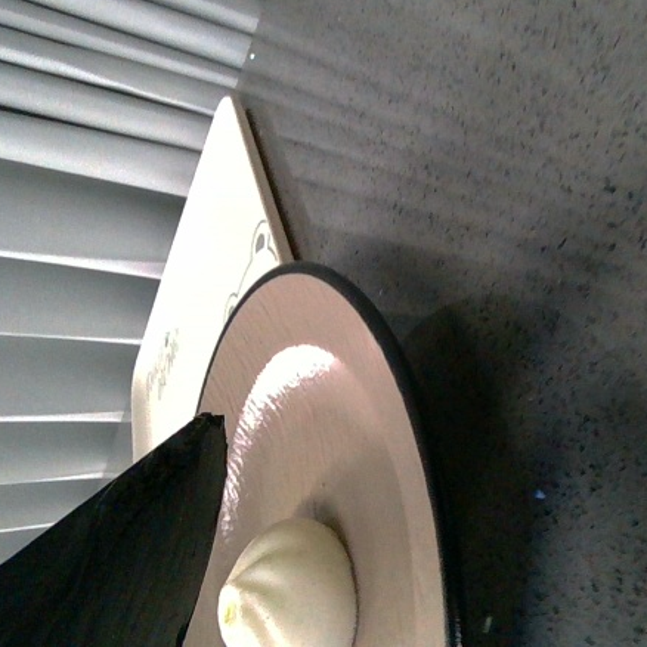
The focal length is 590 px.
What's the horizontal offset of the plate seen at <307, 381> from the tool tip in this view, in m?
left 0.047
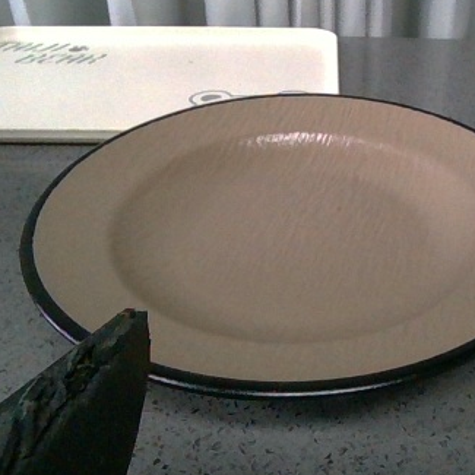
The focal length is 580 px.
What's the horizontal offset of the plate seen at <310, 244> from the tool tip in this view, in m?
left 0.015
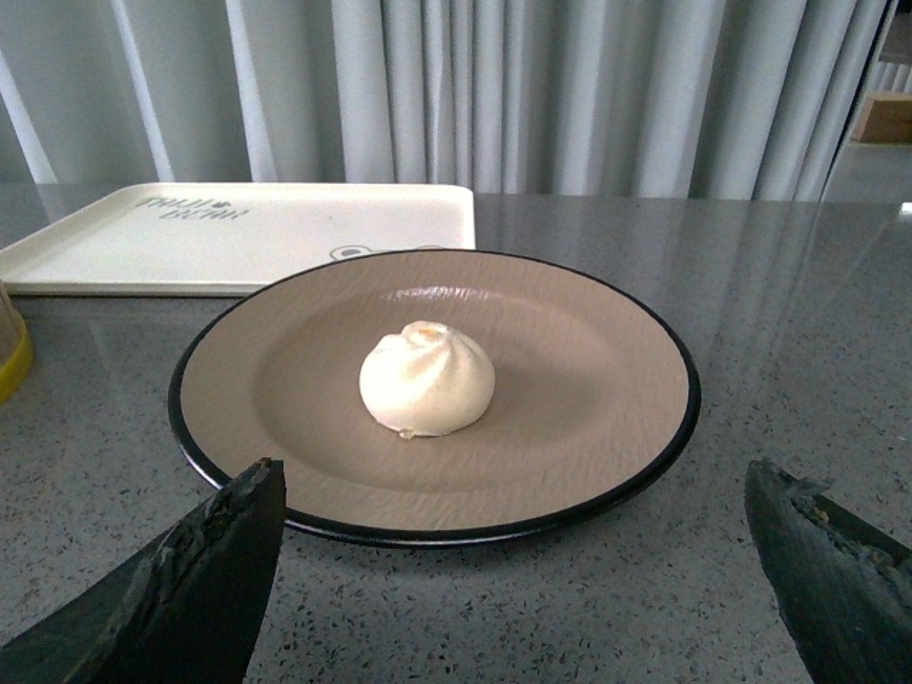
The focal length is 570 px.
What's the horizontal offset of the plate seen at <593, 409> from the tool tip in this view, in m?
right 0.051
